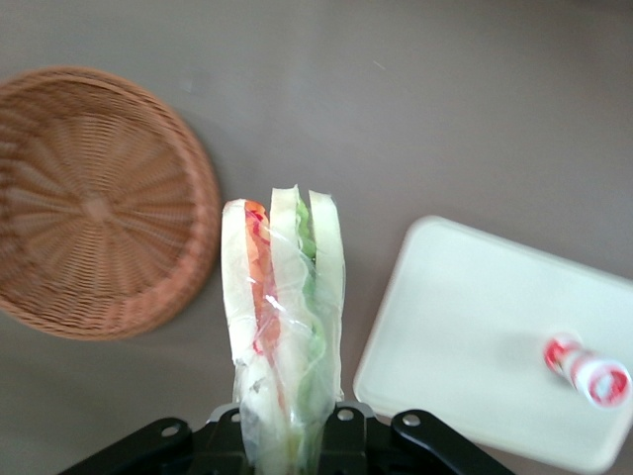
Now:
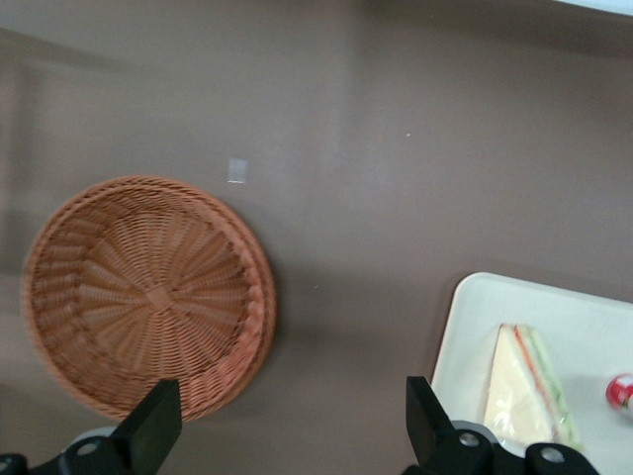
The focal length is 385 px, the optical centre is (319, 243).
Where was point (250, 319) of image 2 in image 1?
[193, 240]
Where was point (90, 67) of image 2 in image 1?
out of view
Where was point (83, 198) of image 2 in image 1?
[12, 84]
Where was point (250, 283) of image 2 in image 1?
[197, 203]
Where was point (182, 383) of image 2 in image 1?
[117, 302]
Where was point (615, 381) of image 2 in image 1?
[553, 340]
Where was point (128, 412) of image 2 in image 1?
[54, 324]
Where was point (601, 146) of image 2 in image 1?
[574, 102]
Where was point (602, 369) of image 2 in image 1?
[542, 327]
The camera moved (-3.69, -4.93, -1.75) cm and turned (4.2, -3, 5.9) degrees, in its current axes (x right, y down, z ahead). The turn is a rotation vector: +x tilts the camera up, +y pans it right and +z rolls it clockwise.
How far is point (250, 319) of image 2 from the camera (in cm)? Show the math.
Same point in image 1: (193, 240)
Lens distortion: small
With the camera's turn undone = (193, 240) rotated by (-4.2, 3, -5.9) degrees = (216, 280)
Disparity in y = 280 - 319 = -39 px
Pixels from centre = 280 - 243 = 37 px
Depth = (focal length * move down - pixels from centre * move ahead) / disparity = (385 * (-4.93) - 37 * (-1.75)) / (-39) = (-1898.05 - (-64.75)) / (-39) = -1833.3 / (-39) = 47.0 cm
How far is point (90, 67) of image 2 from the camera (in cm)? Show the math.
Same point in image 1: out of view, so can't triangulate
Depth by eye: about 47.7 cm
